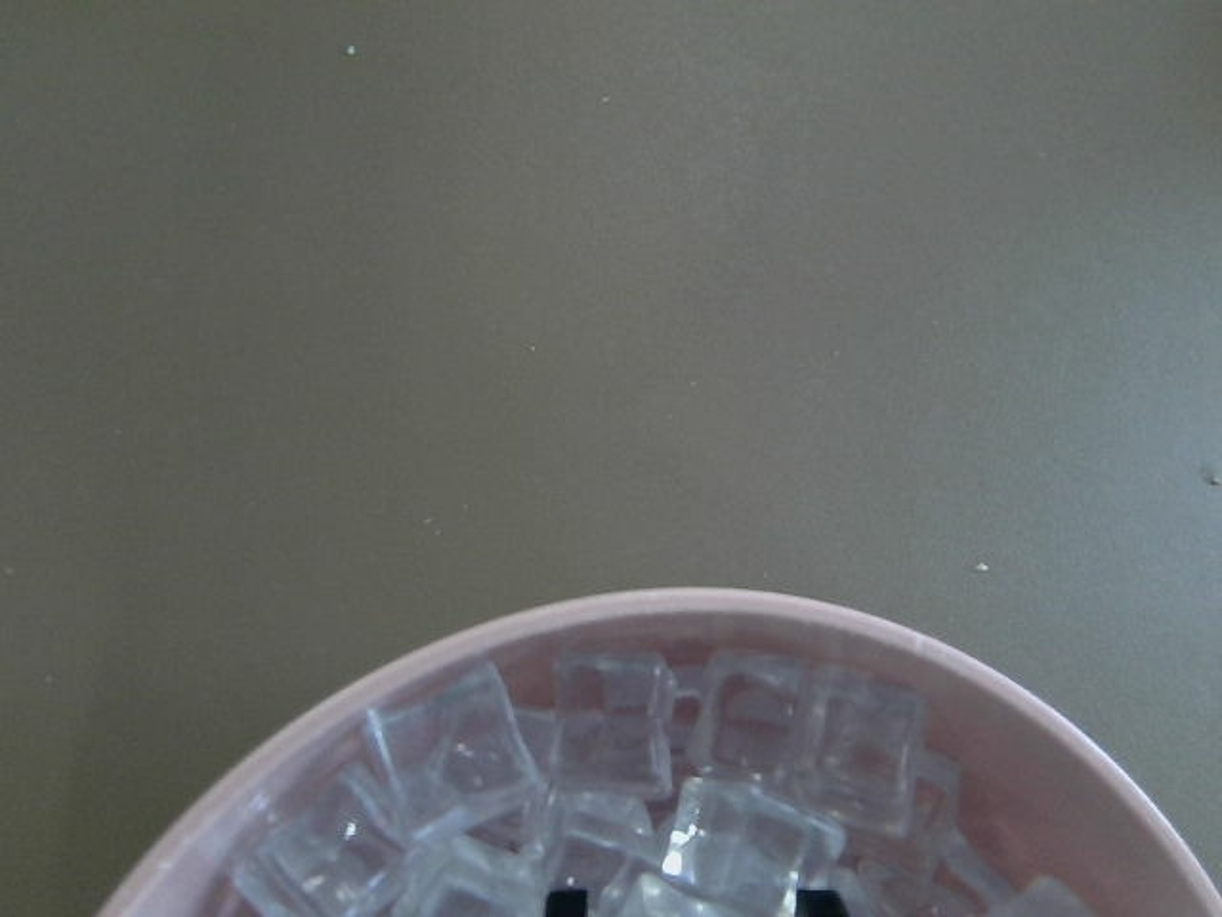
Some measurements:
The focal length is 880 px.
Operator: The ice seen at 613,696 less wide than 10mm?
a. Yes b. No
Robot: b.
